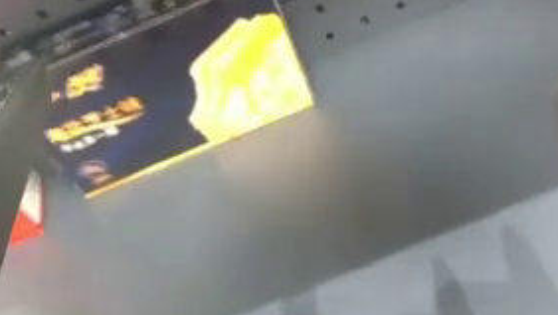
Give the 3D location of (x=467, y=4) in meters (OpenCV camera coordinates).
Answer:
(0.124, -0.100, 0.430)

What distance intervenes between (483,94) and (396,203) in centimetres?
8.8

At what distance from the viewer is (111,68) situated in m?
0.352

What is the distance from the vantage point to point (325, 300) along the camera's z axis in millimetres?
337

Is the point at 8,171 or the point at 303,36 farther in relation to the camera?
the point at 303,36

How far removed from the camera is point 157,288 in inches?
14.46

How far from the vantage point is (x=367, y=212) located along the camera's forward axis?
0.361m

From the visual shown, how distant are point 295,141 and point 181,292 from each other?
0.114 meters

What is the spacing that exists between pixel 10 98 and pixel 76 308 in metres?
0.297

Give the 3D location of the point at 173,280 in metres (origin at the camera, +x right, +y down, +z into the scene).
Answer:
(-0.060, 0.069, 0.368)

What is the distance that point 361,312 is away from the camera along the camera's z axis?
0.328m

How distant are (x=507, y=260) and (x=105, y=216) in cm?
23.6

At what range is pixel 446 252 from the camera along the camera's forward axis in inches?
13.17

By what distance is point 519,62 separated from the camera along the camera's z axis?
0.392 m

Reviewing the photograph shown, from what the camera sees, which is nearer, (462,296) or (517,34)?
(462,296)

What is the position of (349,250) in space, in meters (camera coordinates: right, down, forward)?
(0.037, 0.049, 0.349)

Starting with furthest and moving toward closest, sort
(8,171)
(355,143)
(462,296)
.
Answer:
(355,143) > (462,296) > (8,171)

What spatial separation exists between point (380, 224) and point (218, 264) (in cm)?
9.2

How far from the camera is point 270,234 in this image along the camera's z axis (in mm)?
368

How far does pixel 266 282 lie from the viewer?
0.351 metres

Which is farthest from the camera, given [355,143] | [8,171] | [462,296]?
[355,143]

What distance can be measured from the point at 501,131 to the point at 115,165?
0.756 feet

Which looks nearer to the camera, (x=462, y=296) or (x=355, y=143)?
(x=462, y=296)
